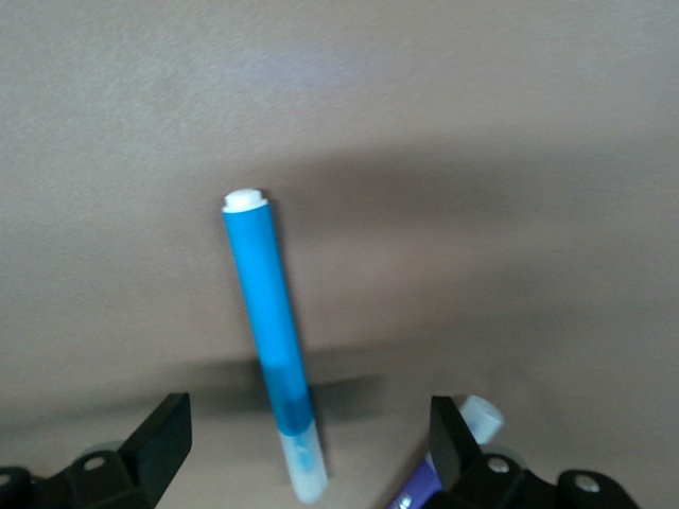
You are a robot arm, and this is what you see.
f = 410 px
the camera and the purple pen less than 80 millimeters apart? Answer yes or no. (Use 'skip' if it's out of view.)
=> no
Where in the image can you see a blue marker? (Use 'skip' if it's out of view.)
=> x=270, y=330
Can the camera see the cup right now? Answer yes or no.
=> no
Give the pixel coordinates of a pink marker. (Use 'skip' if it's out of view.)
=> skip
